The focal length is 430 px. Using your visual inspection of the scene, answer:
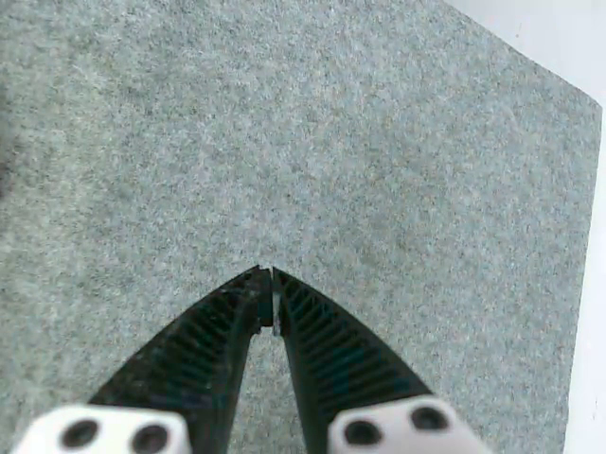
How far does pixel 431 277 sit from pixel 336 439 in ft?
0.834

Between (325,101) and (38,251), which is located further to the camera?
(325,101)

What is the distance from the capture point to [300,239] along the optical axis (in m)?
0.270

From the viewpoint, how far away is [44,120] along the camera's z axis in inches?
8.53

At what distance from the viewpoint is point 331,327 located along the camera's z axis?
4.20 inches

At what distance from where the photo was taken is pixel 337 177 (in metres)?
0.281

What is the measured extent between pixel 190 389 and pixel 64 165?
0.176 metres

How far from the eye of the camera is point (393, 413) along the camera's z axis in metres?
0.077

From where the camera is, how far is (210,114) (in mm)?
250

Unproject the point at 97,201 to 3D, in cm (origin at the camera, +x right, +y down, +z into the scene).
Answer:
(-10.4, -1.0, 22.4)

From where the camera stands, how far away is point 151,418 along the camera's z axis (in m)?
0.074

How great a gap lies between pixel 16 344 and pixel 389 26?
295 millimetres

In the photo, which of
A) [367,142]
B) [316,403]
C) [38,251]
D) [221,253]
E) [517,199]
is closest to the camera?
[316,403]

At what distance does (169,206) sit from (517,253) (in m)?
0.271

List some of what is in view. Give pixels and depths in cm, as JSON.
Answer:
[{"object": "felt", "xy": [511, 113], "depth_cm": 34.7}]

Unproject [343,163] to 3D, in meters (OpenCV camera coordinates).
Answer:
(0.030, -0.038, 0.283)

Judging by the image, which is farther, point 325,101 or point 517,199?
point 517,199

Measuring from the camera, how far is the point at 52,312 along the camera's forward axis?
0.213 metres
